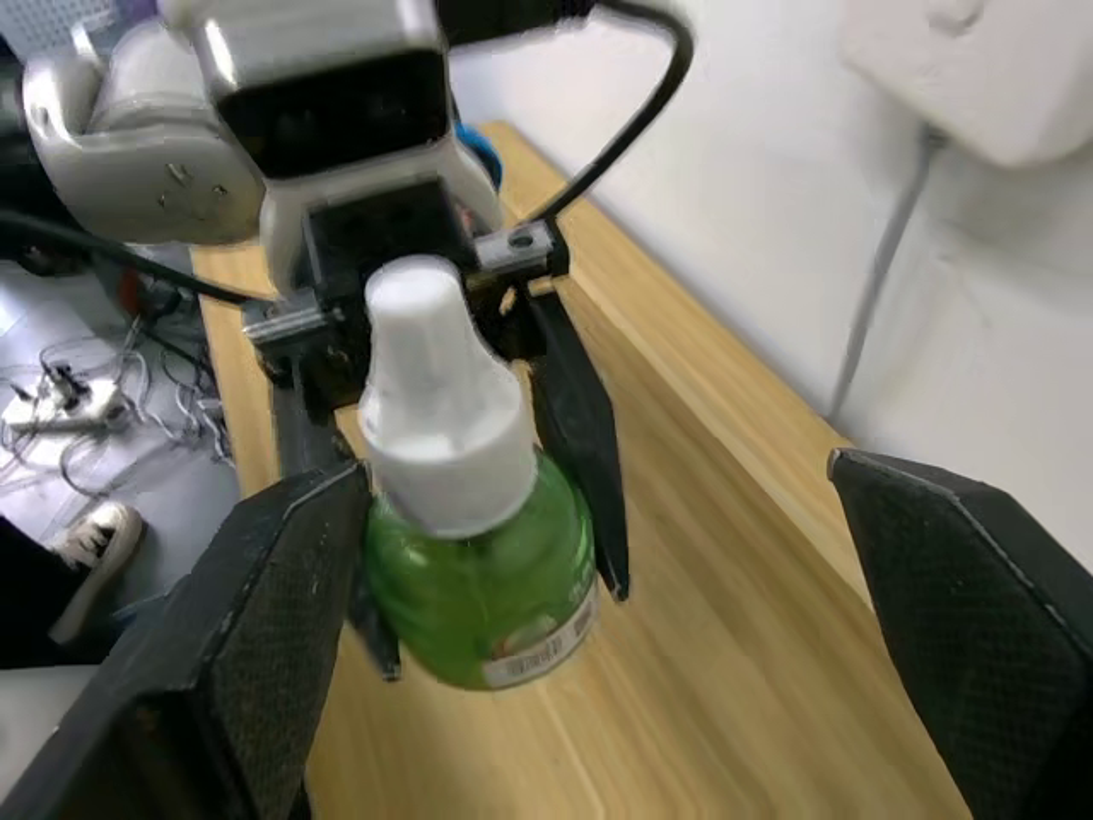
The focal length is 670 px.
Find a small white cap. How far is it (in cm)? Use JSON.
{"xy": [446, 422], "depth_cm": 9.7}
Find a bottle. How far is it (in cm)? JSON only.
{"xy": [480, 556], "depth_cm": 10.9}
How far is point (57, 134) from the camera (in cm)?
19.2
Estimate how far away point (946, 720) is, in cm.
7.4
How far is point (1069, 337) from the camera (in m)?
0.224
